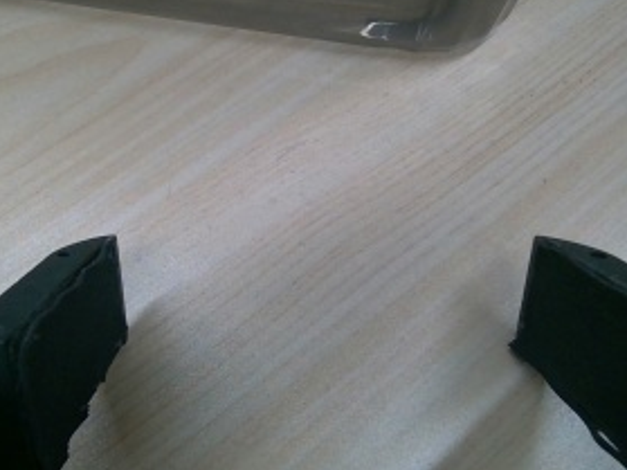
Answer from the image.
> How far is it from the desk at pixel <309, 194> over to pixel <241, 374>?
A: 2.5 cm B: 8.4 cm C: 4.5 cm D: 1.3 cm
C
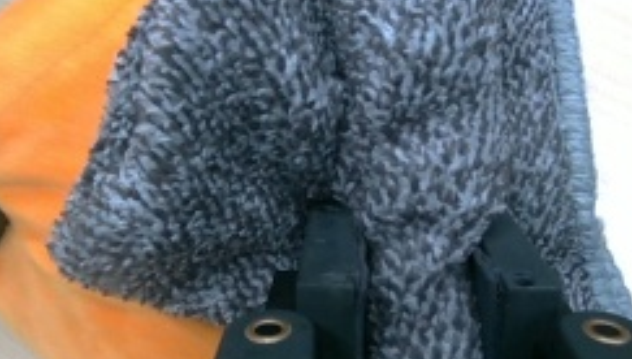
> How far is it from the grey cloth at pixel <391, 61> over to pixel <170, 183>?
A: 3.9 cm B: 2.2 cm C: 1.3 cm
A
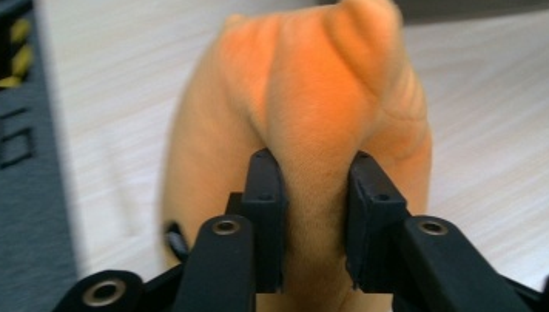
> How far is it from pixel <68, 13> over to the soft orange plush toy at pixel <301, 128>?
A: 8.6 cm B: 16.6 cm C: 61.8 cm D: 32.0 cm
D
